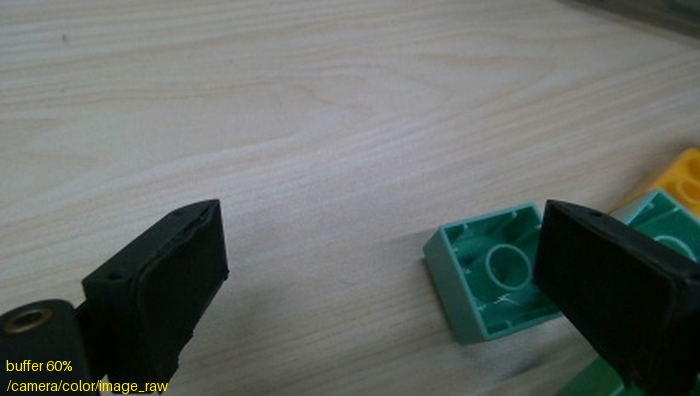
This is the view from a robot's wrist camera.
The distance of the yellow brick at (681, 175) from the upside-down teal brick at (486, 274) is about 8.0 cm.
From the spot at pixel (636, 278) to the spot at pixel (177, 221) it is 9.2 cm.
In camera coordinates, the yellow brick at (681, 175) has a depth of 11.9 cm.
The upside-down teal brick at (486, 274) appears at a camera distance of 10.2 cm.
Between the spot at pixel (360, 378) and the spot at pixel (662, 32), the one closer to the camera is the spot at pixel (360, 378).
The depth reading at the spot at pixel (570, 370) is 10.8 cm.
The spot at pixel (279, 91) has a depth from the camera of 14.8 cm.
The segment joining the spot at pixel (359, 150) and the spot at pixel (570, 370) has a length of 9.9 cm.
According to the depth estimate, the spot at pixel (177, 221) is 8.0 cm from the camera.
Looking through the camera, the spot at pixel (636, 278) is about 6.3 cm away.
